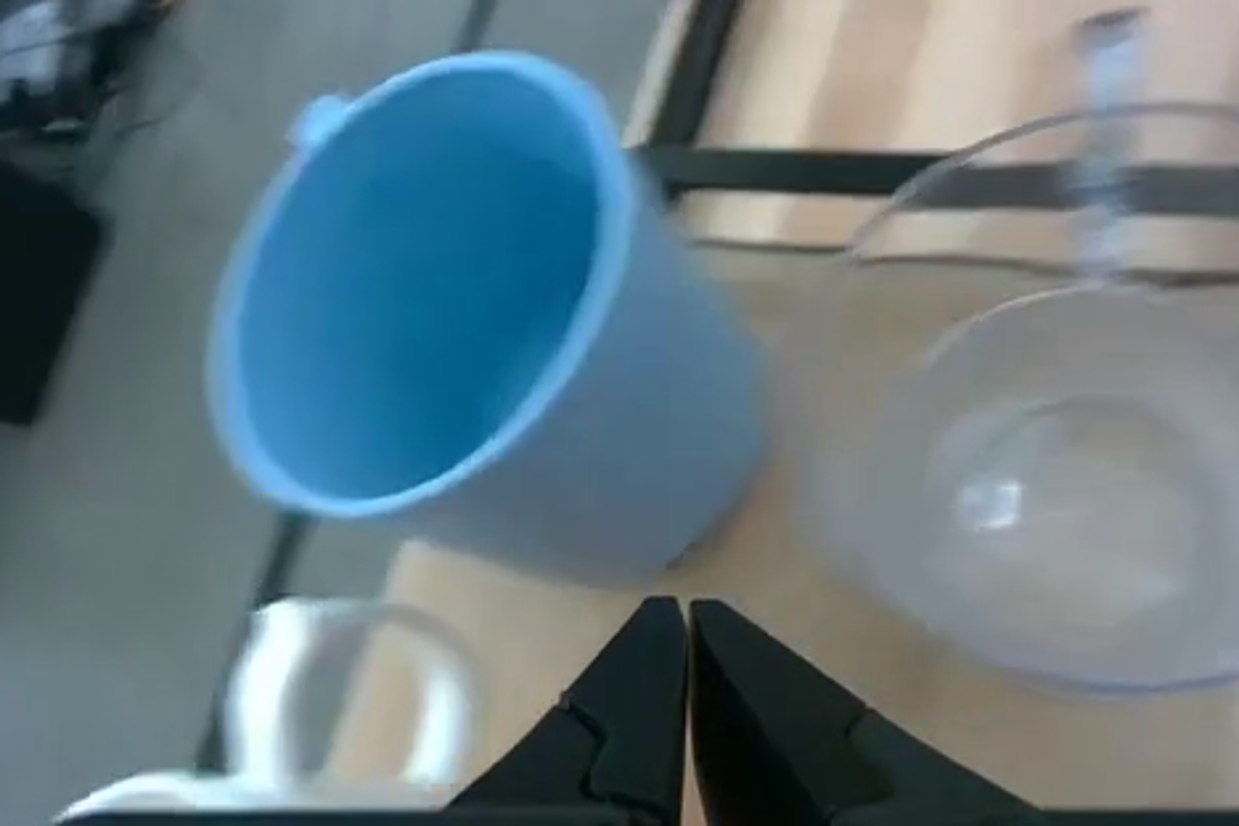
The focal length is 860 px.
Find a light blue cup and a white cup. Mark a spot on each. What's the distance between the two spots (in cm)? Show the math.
Light blue cup: at (506, 440), depth ≈ 12.6 cm
White cup: at (266, 782), depth ≈ 14.6 cm
Difference across the image ≈ 7.2 cm
Depth difference = 14.6 - 12.6 = 2.0 cm
Distance = sqrt(difference across the image^2 + depth difference^2) = sqrt(7.2^2 + 2.0^2) = 7.5 cm
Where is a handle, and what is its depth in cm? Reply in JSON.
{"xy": [295, 623], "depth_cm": 15.4}
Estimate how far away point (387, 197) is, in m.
0.173
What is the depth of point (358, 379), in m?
0.177
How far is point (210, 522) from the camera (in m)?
1.826
